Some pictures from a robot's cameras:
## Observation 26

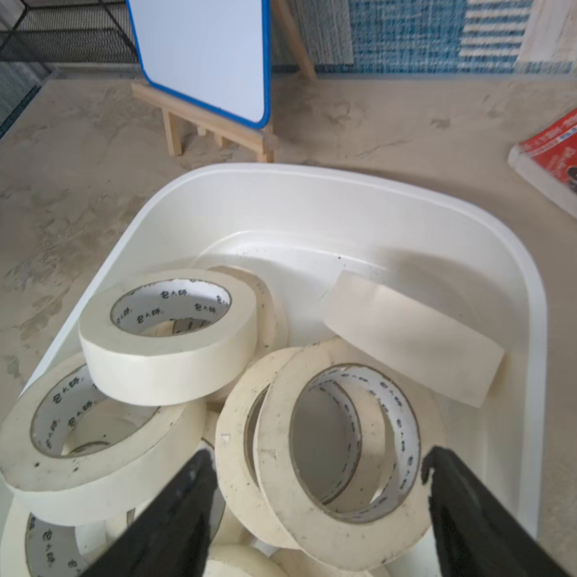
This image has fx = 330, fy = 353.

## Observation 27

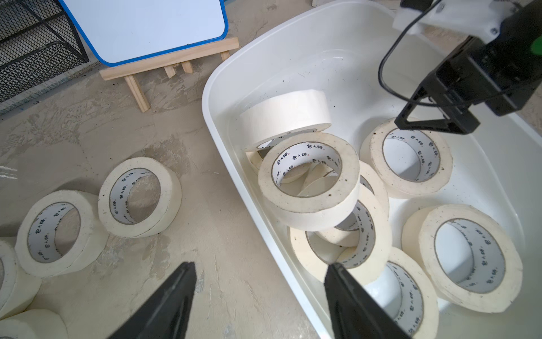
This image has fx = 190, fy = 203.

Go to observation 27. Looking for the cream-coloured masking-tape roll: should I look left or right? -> left
